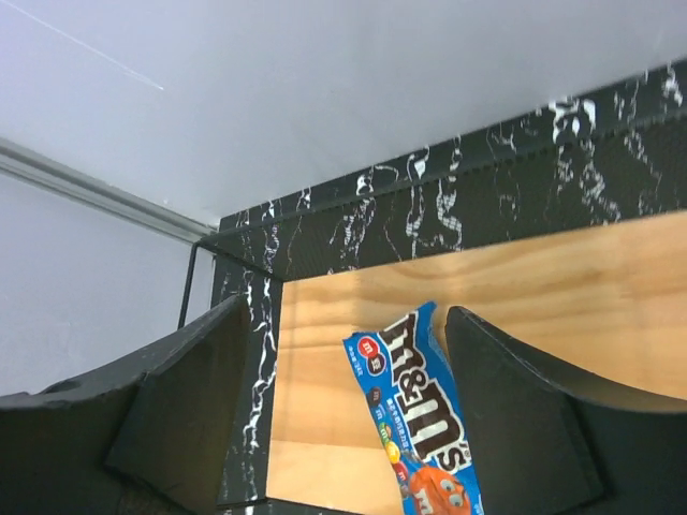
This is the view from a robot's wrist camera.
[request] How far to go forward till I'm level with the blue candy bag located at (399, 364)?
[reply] 2.3 cm forward.
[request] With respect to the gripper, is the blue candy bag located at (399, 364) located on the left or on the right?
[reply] Hmm, right.
